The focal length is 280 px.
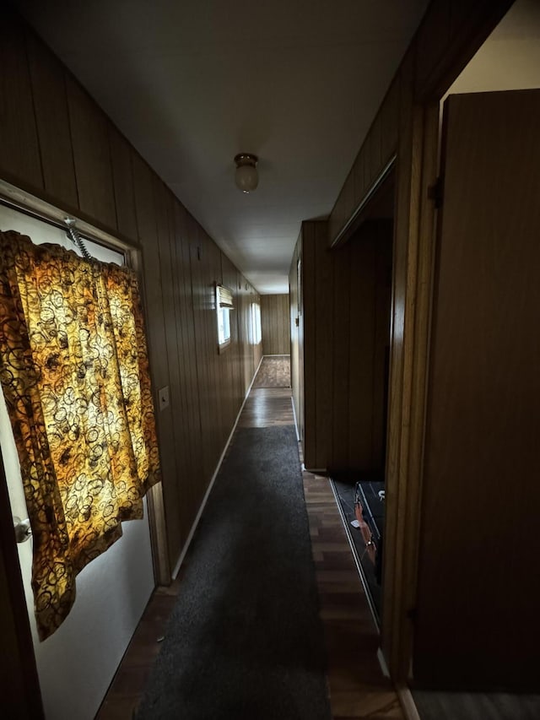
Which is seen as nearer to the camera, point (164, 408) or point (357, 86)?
point (357, 86)

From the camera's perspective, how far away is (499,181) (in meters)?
0.89

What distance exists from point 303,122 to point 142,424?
1.54m

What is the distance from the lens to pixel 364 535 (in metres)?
1.90

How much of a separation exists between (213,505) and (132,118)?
2562 mm

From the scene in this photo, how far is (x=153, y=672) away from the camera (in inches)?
49.8

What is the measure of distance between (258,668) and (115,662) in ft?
2.10

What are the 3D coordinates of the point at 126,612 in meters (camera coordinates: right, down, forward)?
(-0.69, 1.22, 1.36)

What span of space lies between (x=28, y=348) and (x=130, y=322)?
526 mm

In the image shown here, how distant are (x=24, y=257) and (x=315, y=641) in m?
1.96

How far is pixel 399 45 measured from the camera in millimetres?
886

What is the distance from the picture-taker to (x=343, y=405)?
2.74m

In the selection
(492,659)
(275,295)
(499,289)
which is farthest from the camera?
(275,295)

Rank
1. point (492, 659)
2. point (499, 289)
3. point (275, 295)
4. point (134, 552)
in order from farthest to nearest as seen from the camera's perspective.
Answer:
point (275, 295) → point (134, 552) → point (492, 659) → point (499, 289)

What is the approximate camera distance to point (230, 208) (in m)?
2.15

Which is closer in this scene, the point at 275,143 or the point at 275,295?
the point at 275,143

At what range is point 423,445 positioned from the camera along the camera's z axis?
1046mm

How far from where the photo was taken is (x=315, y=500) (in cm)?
244

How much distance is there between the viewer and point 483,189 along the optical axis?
2.94 ft

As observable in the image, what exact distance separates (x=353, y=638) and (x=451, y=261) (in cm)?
176

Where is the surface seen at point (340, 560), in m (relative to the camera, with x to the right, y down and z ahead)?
(0.46, 1.30, 1.84)

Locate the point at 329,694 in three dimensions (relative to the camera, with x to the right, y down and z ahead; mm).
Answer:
(247, 1388, 1173)

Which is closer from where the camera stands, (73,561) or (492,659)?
(73,561)
